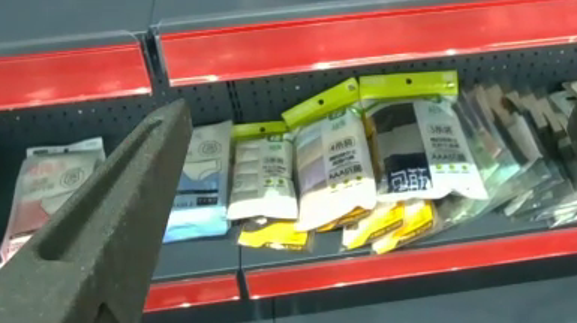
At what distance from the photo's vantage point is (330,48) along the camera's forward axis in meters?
0.36

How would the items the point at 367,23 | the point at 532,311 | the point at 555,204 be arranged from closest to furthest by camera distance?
1. the point at 367,23
2. the point at 555,204
3. the point at 532,311

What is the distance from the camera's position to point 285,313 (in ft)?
3.32

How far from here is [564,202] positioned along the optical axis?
2.107 feet

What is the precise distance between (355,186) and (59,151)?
481mm

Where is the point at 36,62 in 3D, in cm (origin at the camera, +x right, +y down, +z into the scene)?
(-17.9, -7.2, 36.7)

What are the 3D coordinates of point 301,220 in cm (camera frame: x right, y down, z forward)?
(1.9, 8.0, 67.7)

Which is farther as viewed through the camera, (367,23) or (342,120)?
(342,120)

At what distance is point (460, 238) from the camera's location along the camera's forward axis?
644mm

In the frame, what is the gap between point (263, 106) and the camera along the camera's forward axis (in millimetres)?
796

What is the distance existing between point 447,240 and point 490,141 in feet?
0.53

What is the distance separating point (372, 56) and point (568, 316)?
2.836 feet

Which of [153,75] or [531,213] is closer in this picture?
[153,75]

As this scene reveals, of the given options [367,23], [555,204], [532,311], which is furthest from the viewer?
[532,311]

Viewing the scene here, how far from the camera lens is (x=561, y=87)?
0.79m

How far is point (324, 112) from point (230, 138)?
15.0cm

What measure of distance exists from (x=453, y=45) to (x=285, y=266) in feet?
1.36

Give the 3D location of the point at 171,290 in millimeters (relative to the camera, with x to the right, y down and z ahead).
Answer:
(-158, 177, 705)

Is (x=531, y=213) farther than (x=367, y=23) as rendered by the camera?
Yes

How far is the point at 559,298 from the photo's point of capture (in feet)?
3.18

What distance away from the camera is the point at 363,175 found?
0.65 meters

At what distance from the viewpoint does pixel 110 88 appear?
37.8cm

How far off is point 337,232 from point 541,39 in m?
0.40
